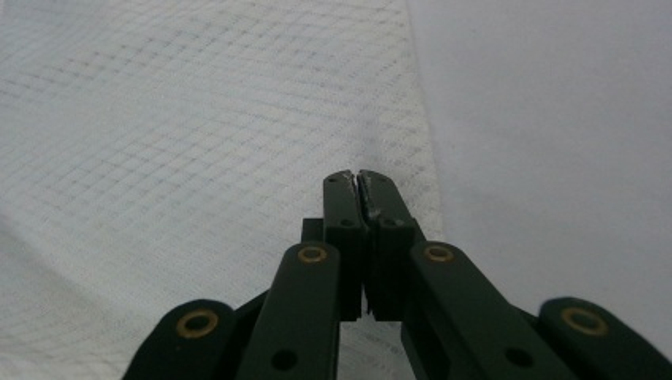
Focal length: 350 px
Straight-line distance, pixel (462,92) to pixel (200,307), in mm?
104mm.
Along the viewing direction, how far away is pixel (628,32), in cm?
11.2cm.
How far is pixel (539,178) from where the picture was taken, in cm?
10.5cm.
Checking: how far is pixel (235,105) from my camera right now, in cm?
13.8cm.
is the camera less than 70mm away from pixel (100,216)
No.
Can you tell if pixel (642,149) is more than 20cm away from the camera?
No.
